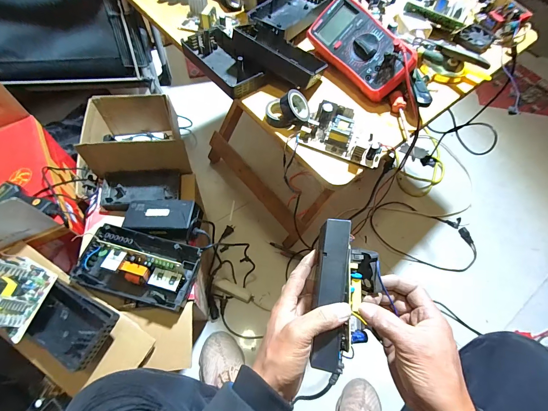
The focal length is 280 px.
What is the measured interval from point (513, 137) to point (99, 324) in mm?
1560

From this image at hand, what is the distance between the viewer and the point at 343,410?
2.231 ft

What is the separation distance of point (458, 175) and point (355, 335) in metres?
1.027

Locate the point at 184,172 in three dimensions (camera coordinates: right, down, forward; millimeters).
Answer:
(-218, -80, 677)

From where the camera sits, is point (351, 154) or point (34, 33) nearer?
point (351, 154)

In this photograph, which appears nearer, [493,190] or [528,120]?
[493,190]

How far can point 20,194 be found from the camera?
2.083 ft

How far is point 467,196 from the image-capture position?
1.053 metres

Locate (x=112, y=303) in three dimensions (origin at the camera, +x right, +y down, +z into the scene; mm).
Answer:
(-326, 198, 560)

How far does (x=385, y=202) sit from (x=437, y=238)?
213 mm

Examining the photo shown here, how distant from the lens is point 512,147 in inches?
45.58

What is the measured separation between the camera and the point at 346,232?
328 millimetres

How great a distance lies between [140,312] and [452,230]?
3.293 ft

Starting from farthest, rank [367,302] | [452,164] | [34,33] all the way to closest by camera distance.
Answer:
[452,164]
[34,33]
[367,302]

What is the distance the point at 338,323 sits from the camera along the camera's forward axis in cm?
29.6

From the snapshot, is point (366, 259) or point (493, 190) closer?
point (366, 259)

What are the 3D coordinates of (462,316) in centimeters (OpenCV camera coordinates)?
(57.3, 33.6, 84.3)

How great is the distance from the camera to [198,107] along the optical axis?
1276 mm

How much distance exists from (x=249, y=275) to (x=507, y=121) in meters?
1.246

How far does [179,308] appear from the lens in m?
0.539

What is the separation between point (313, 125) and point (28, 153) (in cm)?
73.9

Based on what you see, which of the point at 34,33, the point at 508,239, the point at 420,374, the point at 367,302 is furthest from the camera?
the point at 508,239

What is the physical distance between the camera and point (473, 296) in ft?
2.886
